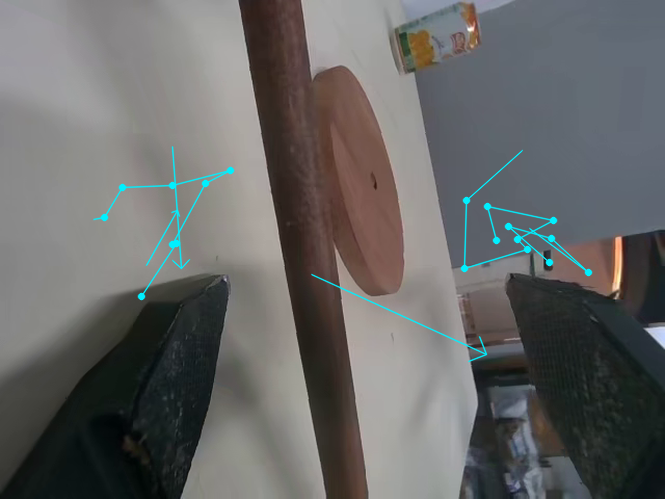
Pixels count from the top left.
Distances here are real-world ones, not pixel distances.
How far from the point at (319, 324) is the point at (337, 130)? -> Around 12.6 centimetres.
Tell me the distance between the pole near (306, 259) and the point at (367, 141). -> 17.3 centimetres
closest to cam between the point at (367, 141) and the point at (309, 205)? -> Closer: the point at (309, 205)
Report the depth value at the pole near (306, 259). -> Maybe 8.7 centimetres.
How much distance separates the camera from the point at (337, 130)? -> I'd estimate 19.2 centimetres.
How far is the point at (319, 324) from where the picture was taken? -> About 9.0 centimetres.
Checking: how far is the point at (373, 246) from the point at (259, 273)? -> My estimate is 10.2 centimetres.
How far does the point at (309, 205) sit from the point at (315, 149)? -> Approximately 1.2 centimetres.
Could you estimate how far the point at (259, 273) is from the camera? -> It's roughly 12.6 centimetres from the lens.
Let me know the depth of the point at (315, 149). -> Maybe 8.4 centimetres.
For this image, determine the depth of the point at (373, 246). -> Maybe 21.8 centimetres.
